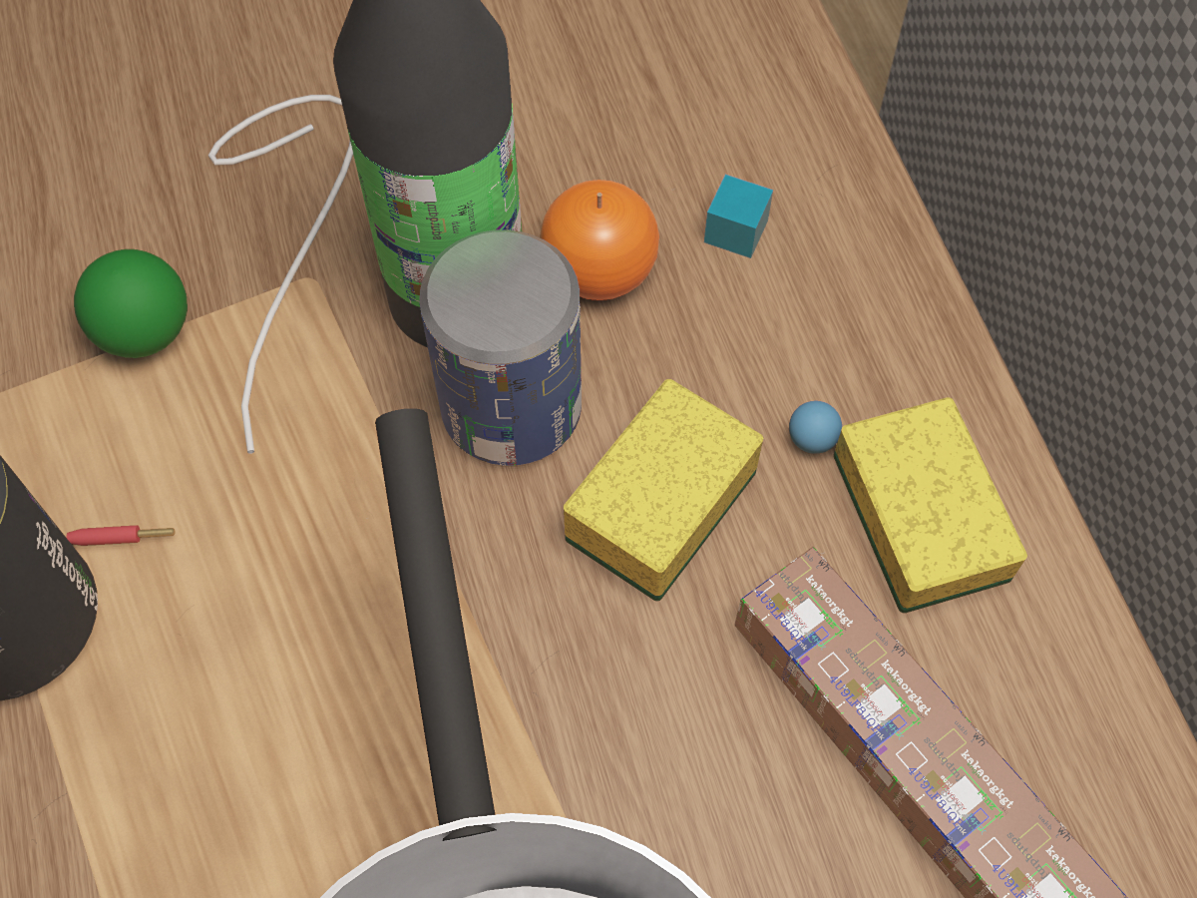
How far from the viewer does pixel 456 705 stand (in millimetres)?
560

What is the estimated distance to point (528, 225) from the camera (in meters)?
0.81

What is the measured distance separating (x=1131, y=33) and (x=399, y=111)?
1.660ft

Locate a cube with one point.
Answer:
(737, 216)

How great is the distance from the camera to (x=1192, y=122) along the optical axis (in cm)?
84.7

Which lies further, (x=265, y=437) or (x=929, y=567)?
(x=265, y=437)

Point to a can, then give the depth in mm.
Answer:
(504, 345), 650 mm

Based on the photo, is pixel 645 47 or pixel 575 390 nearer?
pixel 575 390

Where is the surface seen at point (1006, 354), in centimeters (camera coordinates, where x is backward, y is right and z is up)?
(-117.6, 33.3, 7.7)

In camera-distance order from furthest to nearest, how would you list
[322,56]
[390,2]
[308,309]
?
[322,56]
[308,309]
[390,2]

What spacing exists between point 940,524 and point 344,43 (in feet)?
1.16

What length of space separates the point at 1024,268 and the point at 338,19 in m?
0.55

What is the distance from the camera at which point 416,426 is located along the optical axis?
1.947 feet

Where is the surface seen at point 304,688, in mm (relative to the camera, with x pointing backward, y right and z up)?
(-689, -140, -115)

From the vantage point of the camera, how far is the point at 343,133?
0.85m

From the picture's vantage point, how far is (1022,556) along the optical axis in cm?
68.8

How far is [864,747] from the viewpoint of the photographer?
0.64 m

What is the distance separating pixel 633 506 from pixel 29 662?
0.942ft

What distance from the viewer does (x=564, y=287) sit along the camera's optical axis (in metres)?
0.66
